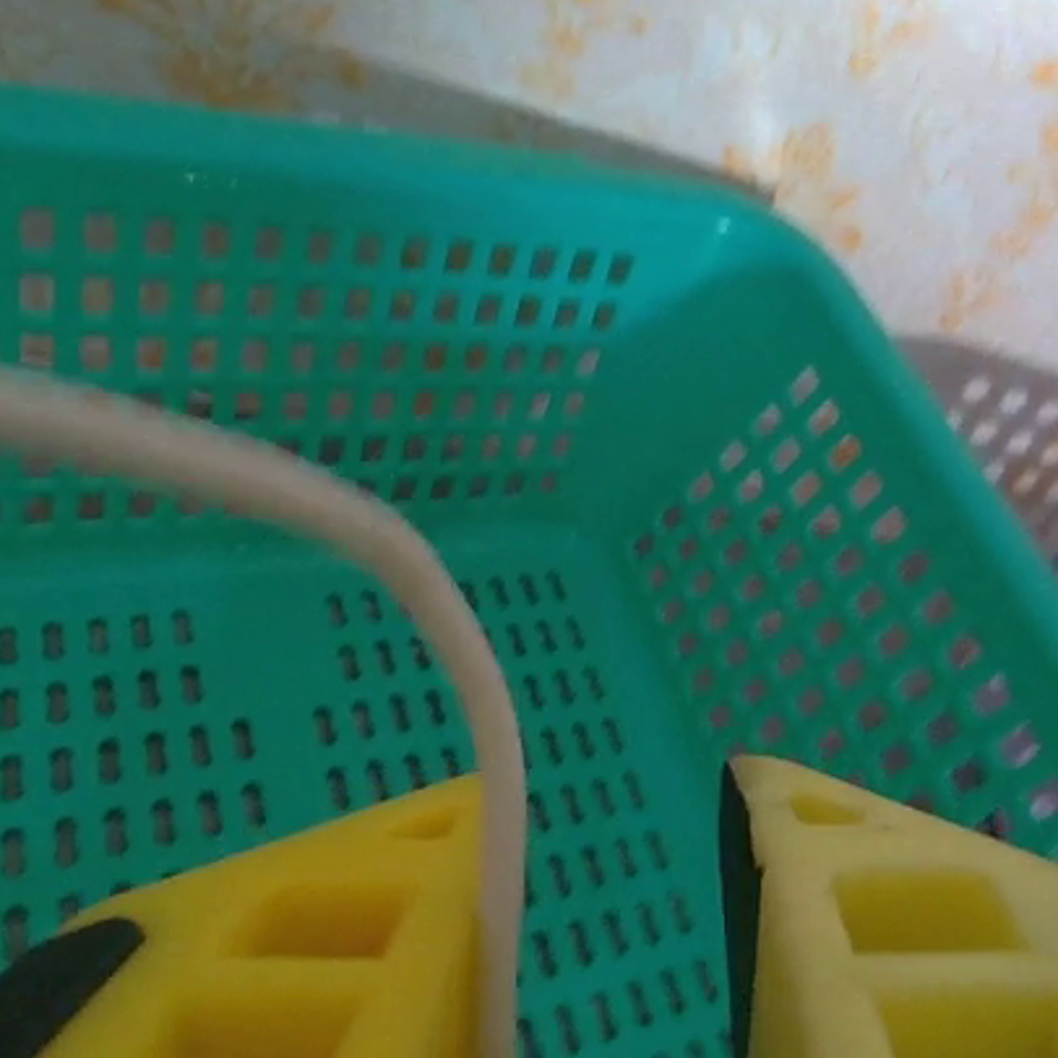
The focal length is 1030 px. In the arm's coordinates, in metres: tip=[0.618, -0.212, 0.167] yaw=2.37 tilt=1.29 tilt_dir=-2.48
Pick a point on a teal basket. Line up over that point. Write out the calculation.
Teal basket: at (720, 538)
Spot straight below the gripper: below the picture
Gap right in the picture: about 0.070 m
Gap up in the picture: about 0.131 m
Picture right, in the arm's axes = (cos(yaw), sin(yaw)) = (cos(2.37), sin(2.37)) = (-0.717, 0.697)
Picture up, in the arm's axes = (-sin(yaw), cos(yaw)) = (-0.697, -0.717)
Move = gap right * picture right + gap up * picture up = 0.070 * (-0.717, 0.697) + 0.131 * (-0.697, -0.717) = (-0.141, -0.045) m
Goal = tip + move = (0.618, -0.212) + (-0.141, -0.045) = (0.477, -0.257) m
Length of the move = sqrt((-0.141)^2 + (-0.045)^2) = 0.148 m
Lined up before the move (within 0.02 m)? 0.148 >= 0.02, so no
